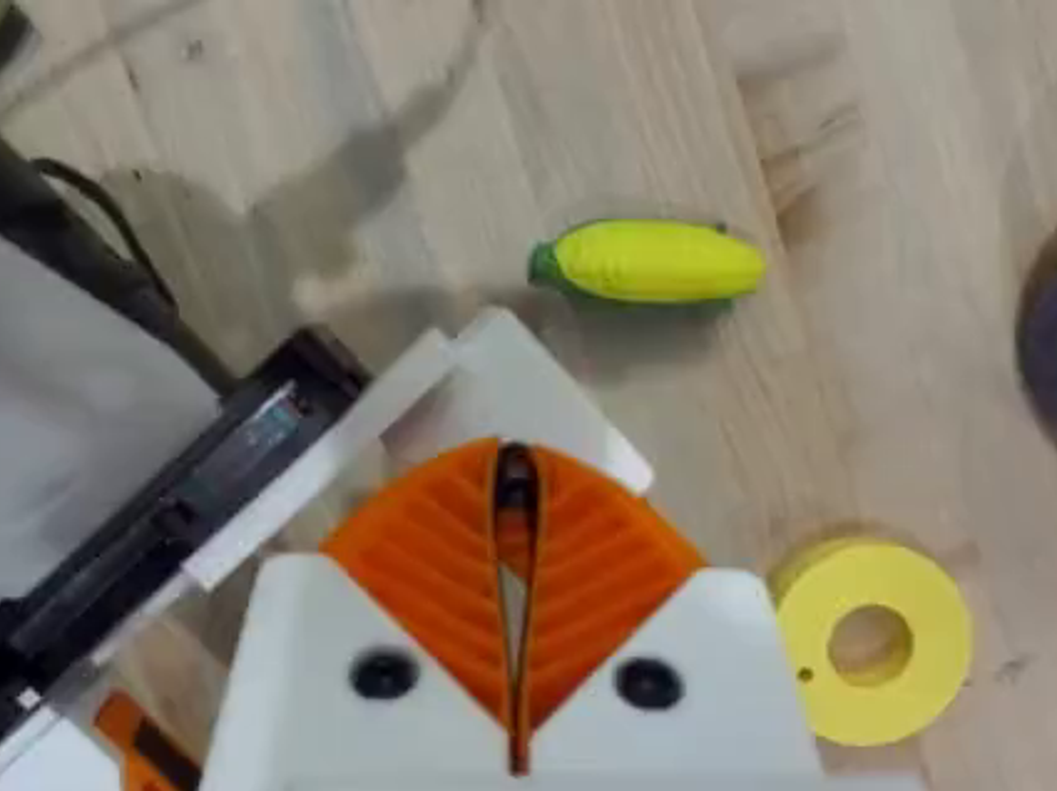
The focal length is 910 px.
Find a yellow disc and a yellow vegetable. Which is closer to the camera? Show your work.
Yellow disc: at (871, 705), depth ≈ 38.5 cm
Yellow vegetable: at (657, 262), depth ≈ 34.1 cm
Compare the depths: 34.1 < 38.5
Closer: yellow vegetable
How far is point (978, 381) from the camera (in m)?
0.385
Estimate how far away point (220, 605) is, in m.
0.383
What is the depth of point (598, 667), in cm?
14.1
